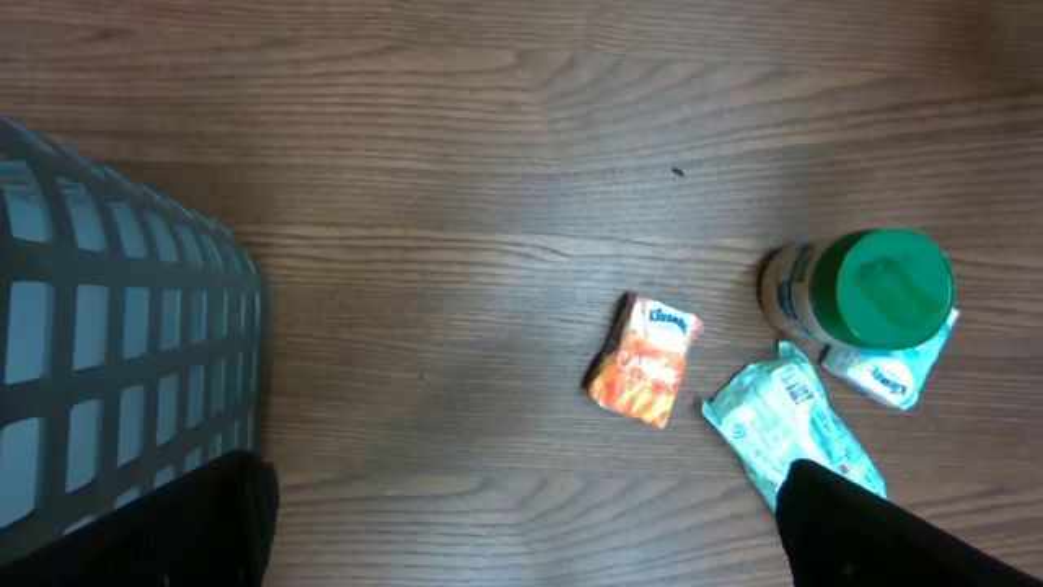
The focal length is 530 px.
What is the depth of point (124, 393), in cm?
18.9
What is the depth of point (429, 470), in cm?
35.4
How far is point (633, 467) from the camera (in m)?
0.359
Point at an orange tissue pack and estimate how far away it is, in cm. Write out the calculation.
Pixel: (639, 364)
Edges: (622, 413), (663, 304)
Size in the image = √((663 − 622)² + (413 − 304)²) = 116 px
Real size ≈ 7.2 cm
Distance = focal length × real size / size in the image = 530 × 7.2 / 116 = 32.9 cm
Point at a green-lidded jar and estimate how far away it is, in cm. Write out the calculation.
Pixel: (856, 287)
Edges: (858, 232), (858, 346)
Size in the image = 346 − 232 = 114 px
Real size ≈ 6.1 cm
Distance = focal length × real size / size in the image = 530 × 6.1 / 114 = 28.4 cm
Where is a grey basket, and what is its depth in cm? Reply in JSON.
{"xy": [136, 292], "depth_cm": 19.3}
